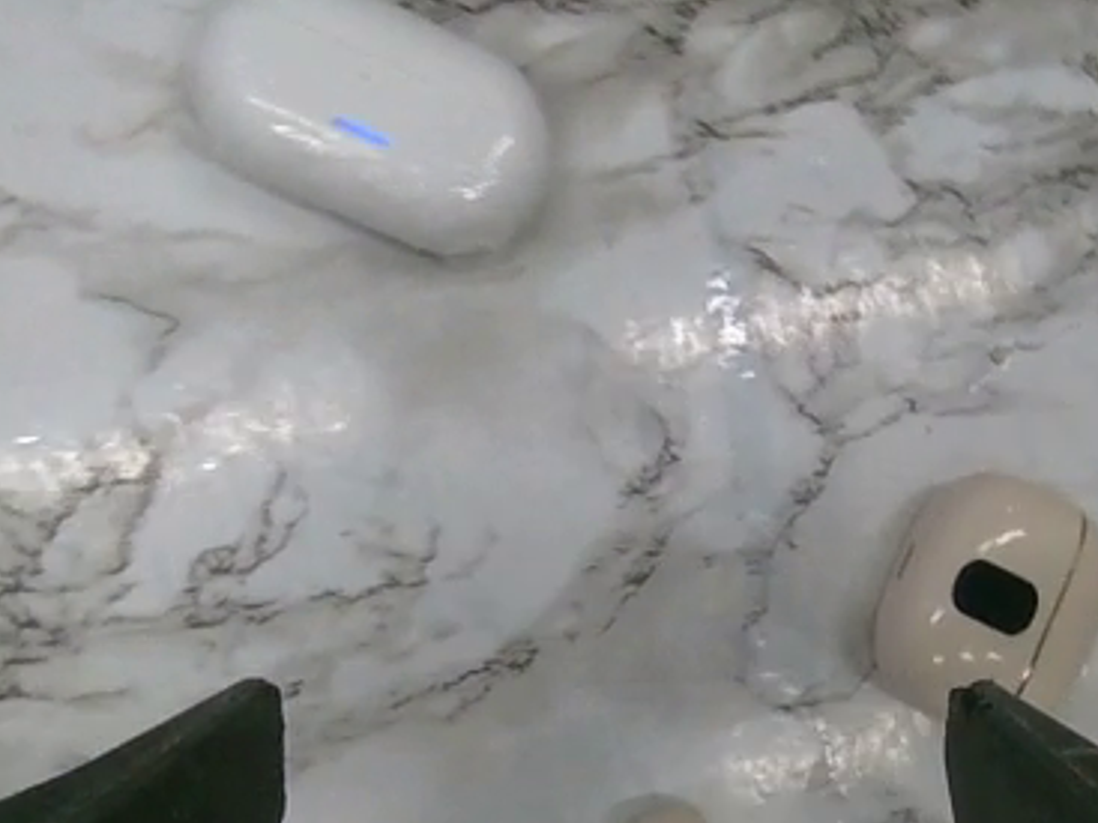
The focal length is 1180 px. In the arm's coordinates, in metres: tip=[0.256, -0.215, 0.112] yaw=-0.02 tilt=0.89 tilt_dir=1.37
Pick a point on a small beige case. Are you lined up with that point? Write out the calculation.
Small beige case: pixel (1000, 582)
Spot straight below the gripper: (534, 649)
Error right in the image ≈ 0.093 m
Error up in the image ≈ 0.014 m
Image right, in the arm's axes = (cos(yaw), sin(yaw)) = (cos(-0.02), sin(-0.02)) = (1.000, -0.020)
Image up, in the arm's axes = (-sin(yaw), cos(yaw)) = (0.020, 1.000)
Move = error right × image right + error up × image up = 0.093 × (1.000, -0.020) + 0.014 × (0.020, 1.000) = (0.093, 0.012) m
Goal = tip + move = (0.256, -0.215) + (0.093, 0.012) = (0.349, -0.203) m
Distance to move = √(0.093² + 0.012²) = 0.094 m
Lined up (within 0.02 m)? 0.094 ≥ 0.02, so no
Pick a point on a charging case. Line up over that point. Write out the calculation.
Charging case: pixel (336, 97)
Spot straight below the gripper: (534, 649)
Error right in the image ≈ -0.038 m
Error up in the image ≈ 0.102 m
Image right, in the arm's axes = (cos(yaw), sin(yaw)) = (cos(-0.02), sin(-0.02)) = (1.000, -0.020)
Image up, in the arm's axes = (-sin(yaw), cos(yaw)) = (0.020, 1.000)
Move = error right × image right + error up × image up = -0.038 × (1.000, -0.020) + 0.102 × (0.020, 1.000) = (-0.036, 0.103) m
Goal = tip + move = (0.256, -0.215) + (-0.036, 0.103) = (0.220, -0.112) m
Distance to move = √((-0.036)² + 0.103²) = 0.109 m
Lined up already (within 0.02 m)? 0.109 ≥ 0.02, so no
